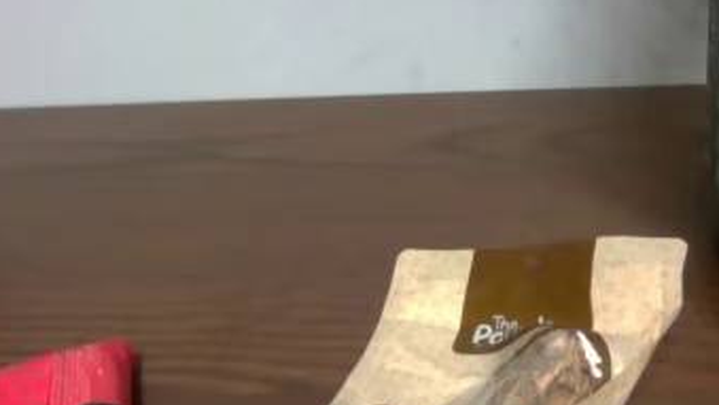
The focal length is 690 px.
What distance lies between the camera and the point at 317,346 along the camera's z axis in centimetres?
36.0

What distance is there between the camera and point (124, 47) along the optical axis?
653 millimetres

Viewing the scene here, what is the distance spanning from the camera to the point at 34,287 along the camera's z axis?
0.441 metres

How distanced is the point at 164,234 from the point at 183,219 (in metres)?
0.019

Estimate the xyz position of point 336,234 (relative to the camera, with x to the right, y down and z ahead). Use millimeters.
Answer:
(-13, 20, 448)

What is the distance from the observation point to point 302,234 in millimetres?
453

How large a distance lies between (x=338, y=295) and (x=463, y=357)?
0.092 meters

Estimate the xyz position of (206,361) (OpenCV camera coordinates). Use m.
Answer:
(-0.076, 0.081, 0.363)

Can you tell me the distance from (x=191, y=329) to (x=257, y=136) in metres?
0.233

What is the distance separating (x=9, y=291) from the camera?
440 mm

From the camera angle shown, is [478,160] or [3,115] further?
[3,115]

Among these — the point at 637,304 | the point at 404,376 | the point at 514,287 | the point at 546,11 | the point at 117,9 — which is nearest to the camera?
the point at 637,304

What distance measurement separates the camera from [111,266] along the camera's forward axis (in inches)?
17.73

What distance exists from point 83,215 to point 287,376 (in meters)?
0.237

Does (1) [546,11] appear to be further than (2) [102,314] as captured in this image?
Yes

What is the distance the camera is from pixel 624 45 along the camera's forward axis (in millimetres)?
572

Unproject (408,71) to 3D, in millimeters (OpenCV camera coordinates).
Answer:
(45, -118, 619)

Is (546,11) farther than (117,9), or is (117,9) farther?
(117,9)

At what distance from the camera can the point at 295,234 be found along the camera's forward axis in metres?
0.454

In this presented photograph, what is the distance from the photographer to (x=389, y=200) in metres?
0.476

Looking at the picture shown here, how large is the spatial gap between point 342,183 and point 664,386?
0.884 ft

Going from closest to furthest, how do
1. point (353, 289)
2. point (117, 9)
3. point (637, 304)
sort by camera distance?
point (637, 304), point (353, 289), point (117, 9)

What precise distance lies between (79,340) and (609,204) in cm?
32.4
